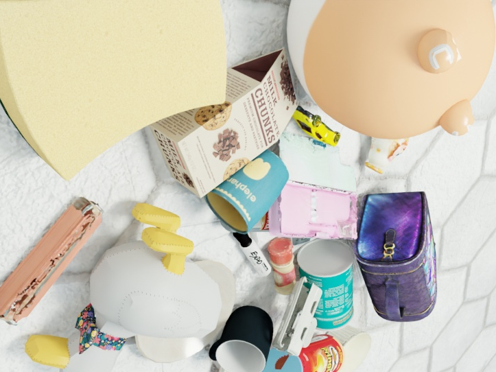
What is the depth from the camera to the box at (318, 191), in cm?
101.2
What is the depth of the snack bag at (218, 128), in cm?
84.1
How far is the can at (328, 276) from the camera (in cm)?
115.4
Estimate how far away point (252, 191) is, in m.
0.838
